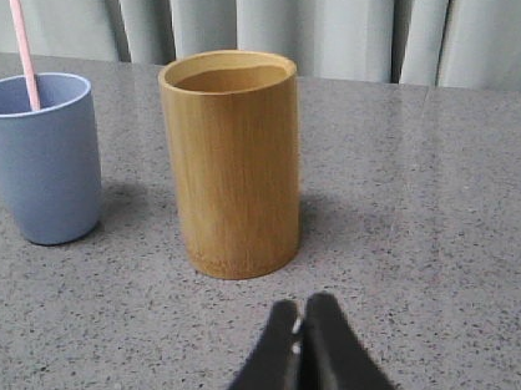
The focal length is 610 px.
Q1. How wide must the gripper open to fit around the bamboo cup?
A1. 0.077 m

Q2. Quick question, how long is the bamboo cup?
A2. 0.147 m

